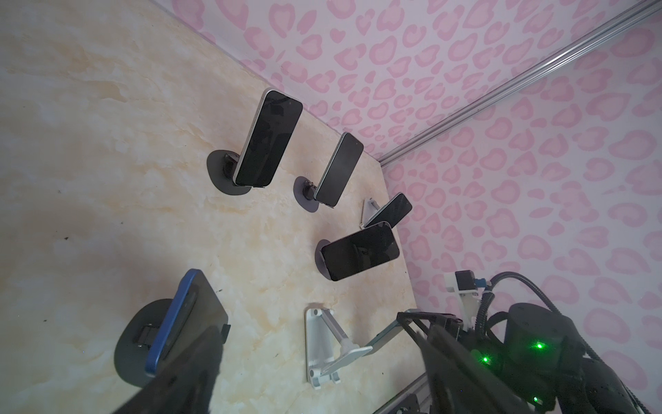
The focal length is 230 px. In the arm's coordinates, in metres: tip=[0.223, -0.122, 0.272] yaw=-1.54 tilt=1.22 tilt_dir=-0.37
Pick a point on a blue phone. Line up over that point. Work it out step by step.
Blue phone: pixel (187, 323)
Where the gripper would land: (137, 359)
Gap right in the image ≈ -0.003 m
Gap up in the image ≈ 0.020 m
Image right, in the arm's axes = (cos(yaw), sin(yaw)) = (cos(-1.54), sin(-1.54)) = (0.031, -1.000)
Image up, in the arm's axes = (-sin(yaw), cos(yaw)) = (1.000, 0.031)
Move = gap right × image right + gap up × image up = -0.003 × (0.031, -1.000) + 0.020 × (1.000, 0.031) = (0.020, 0.004) m
Target = tip + move = (0.223, -0.122) + (0.020, 0.004) = (0.243, -0.118) m
Distance to move = √(0.020² + 0.004²) = 0.02040 m
Already lined up (within 0.02 m)? 0.02040 ≥ 0.02, so no
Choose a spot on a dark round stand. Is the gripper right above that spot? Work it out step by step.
Dark round stand: pixel (131, 344)
Where the gripper would land: (137, 359)
Gap right in the image ≈ -0.010 m
Gap up in the image ≈ 0.013 m
Image right, in the arm's axes = (cos(yaw), sin(yaw)) = (cos(-1.54), sin(-1.54)) = (0.031, -1.000)
Image up, in the arm's axes = (-sin(yaw), cos(yaw)) = (1.000, 0.031)
Move = gap right × image right + gap up × image up = -0.010 × (0.031, -1.000) + 0.013 × (1.000, 0.031) = (0.013, 0.010) m
Target = tip + move = (0.223, -0.122) + (0.013, 0.010) = (0.236, -0.112) m
Distance to move = √(0.013² + 0.010²) = 0.016 m
Lined up (within 0.02 m)? 0.016 < 0.02, so yes
